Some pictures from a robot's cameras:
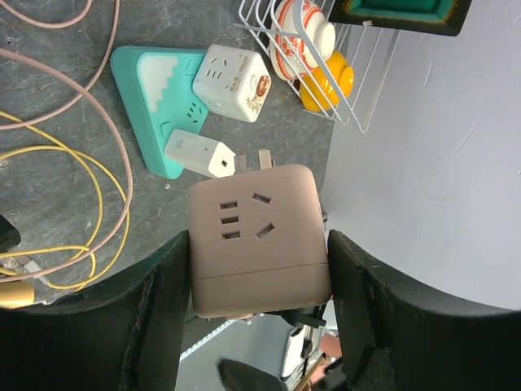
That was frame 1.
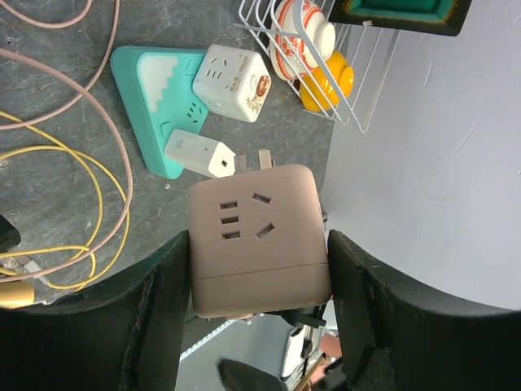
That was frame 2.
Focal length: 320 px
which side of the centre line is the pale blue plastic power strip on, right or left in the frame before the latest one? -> left
